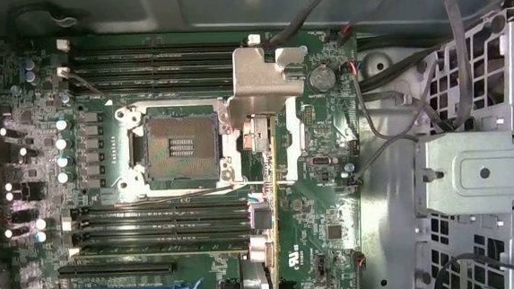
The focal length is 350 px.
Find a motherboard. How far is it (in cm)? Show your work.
Location: (138, 198)
Edge pixels: (0, 210), (358, 195)
Apparent span = sqrt((358 - 0)^2 + (210 - 195)^2) = 358 px
Actual span ≈ 28.7 cm
Depth = focal length * actual span / apparent span = 350 * 28.7 / 358 = 28.1 cm
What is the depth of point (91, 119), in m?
0.275
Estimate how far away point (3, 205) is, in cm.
27.7
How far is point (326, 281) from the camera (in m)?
0.289
